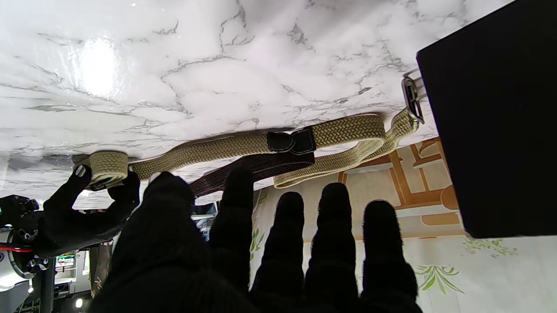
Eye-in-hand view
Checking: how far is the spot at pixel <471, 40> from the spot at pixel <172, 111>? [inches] Looks like 9.9 in.
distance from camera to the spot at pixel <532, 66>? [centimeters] It's about 14.0 cm away.
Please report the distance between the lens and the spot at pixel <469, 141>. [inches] Roughly 6.3 in.
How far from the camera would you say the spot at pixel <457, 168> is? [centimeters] It's about 16.5 cm away.
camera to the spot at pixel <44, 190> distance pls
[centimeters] Around 49.5 cm.
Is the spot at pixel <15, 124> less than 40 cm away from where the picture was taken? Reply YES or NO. YES
